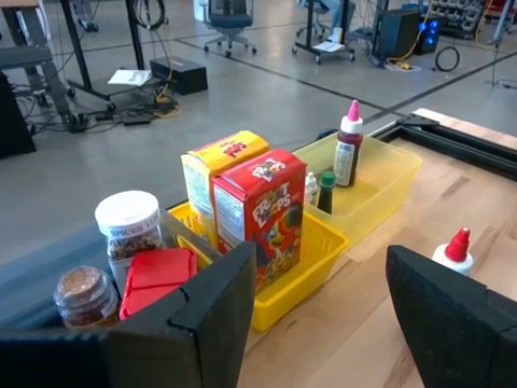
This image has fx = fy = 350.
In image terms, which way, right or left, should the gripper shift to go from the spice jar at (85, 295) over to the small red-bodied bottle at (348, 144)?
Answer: right
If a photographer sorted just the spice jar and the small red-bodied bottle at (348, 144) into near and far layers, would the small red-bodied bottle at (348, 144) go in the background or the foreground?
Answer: the background
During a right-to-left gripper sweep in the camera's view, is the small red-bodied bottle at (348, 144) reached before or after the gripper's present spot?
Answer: before
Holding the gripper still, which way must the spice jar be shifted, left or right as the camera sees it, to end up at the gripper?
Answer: right
